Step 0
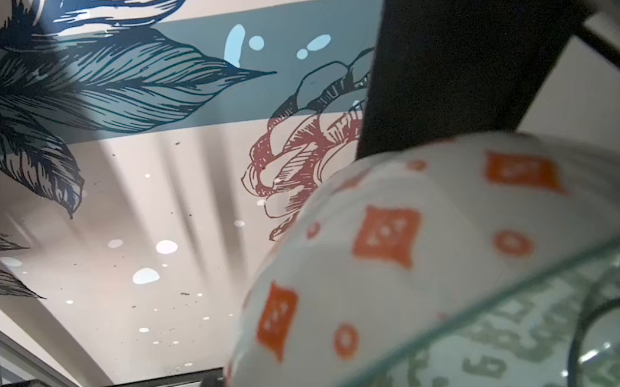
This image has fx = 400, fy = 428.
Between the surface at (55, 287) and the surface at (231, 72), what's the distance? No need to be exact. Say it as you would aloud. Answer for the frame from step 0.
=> Thirty-three centimetres.
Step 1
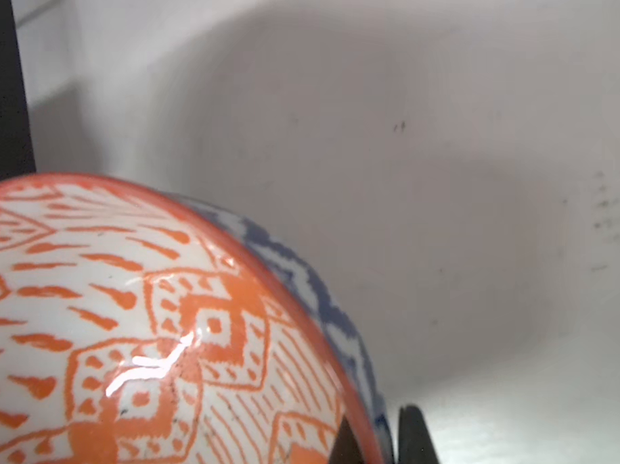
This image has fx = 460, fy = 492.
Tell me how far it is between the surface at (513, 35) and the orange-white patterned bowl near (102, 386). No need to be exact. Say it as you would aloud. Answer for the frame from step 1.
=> Fourteen centimetres.
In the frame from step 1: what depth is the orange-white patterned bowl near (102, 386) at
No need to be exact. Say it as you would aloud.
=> Fourteen centimetres.
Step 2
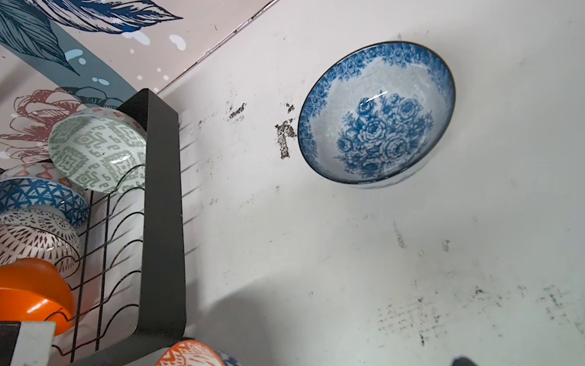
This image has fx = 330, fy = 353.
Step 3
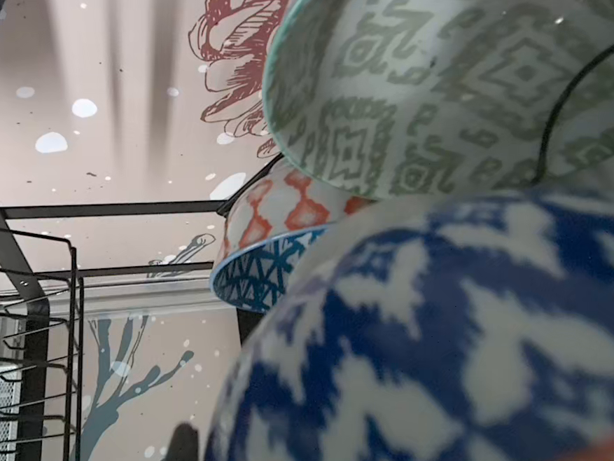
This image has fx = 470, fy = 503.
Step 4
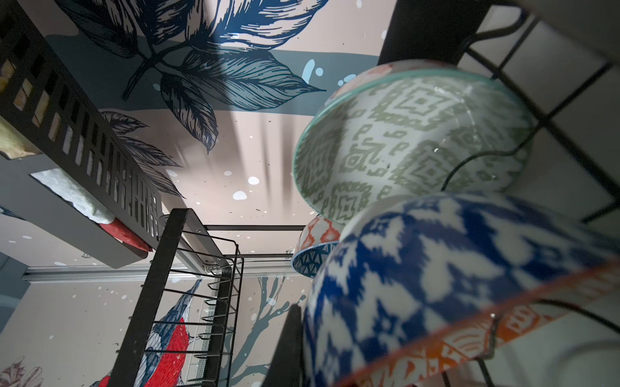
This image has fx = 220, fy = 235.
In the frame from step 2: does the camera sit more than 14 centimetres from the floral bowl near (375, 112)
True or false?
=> True.
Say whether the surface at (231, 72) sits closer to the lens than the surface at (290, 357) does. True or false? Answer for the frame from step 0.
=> False.
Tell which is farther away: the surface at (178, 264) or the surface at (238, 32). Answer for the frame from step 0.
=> The surface at (178, 264).
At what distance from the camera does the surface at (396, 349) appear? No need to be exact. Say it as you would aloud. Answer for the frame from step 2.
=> Twenty-three centimetres.
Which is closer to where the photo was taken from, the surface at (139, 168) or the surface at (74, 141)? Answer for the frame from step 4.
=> The surface at (74, 141).
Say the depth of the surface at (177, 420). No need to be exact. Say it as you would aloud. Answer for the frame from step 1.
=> Fourteen centimetres.
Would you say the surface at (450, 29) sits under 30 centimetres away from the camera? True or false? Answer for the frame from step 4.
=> True.
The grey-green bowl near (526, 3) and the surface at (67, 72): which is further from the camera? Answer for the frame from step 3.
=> The surface at (67, 72).
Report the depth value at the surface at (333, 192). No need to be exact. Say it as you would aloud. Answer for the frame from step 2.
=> Thirty centimetres.
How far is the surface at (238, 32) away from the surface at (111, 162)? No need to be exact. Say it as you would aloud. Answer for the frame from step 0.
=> Fifteen centimetres.
